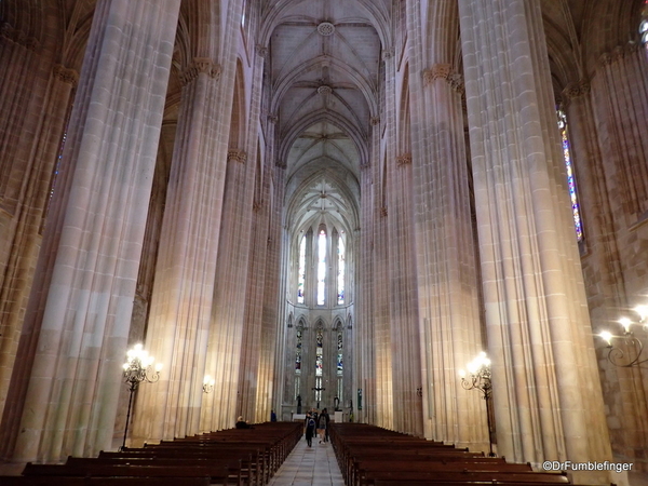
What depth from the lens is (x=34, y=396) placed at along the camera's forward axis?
690 cm

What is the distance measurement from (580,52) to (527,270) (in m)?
12.2

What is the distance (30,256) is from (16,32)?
741 cm

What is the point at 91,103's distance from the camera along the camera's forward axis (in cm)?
837

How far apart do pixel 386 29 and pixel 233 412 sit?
20161 millimetres

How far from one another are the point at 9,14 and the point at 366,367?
23.8 meters

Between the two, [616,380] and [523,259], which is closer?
[523,259]

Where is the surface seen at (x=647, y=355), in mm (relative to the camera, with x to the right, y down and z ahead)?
(8936, 3118, 13148)

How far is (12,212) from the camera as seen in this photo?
14.0m

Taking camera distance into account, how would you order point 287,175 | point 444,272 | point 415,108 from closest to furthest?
1. point 444,272
2. point 415,108
3. point 287,175

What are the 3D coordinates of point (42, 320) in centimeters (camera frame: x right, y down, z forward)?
(-431, 118, 729)

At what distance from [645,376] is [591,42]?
36.2ft

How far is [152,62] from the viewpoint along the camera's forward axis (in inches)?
368

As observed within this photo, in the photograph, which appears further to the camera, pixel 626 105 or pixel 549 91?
pixel 626 105

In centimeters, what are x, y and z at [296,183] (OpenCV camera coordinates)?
(-239, -520, 4128)

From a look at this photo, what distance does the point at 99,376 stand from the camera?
25.0ft

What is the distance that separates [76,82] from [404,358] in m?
15.5

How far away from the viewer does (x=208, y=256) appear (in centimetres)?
1399

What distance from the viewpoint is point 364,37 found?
29.5m

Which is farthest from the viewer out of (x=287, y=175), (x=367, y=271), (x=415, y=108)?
(x=287, y=175)

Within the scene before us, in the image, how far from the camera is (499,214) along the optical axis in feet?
28.9

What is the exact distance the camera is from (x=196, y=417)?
1284cm

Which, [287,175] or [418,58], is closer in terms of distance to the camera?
[418,58]
